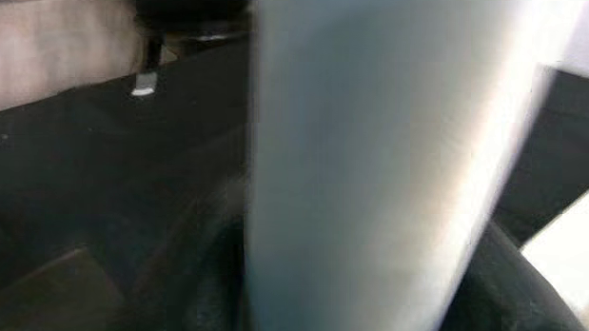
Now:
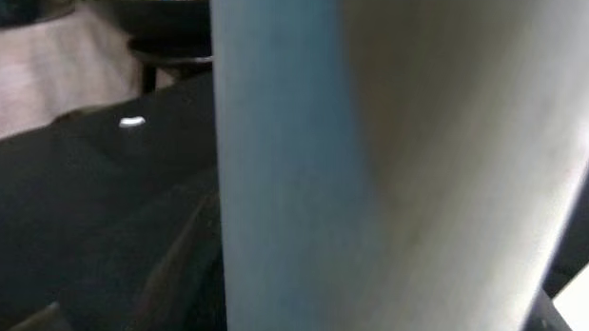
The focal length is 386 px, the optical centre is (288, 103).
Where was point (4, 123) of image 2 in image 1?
[7, 95]
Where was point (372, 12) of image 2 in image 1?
out of view
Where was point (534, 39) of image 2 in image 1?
out of view
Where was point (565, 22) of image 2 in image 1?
out of view
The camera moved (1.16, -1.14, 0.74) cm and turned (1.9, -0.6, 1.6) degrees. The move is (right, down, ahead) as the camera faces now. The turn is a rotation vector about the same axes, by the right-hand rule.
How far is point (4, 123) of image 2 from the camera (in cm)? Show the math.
Same point in image 1: (7, 95)
Lens distortion: small
Corrected for the turn = (7, 95) rotated by (-1.9, 0.6, -1.6) degrees = (13, 116)
Disparity in x = 13 - 4 = 9 px, too small to triangulate
Depth: about 67.7 cm
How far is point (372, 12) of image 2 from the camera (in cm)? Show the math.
Same point in image 1: out of view, so can't triangulate
Depth: about 4.8 cm
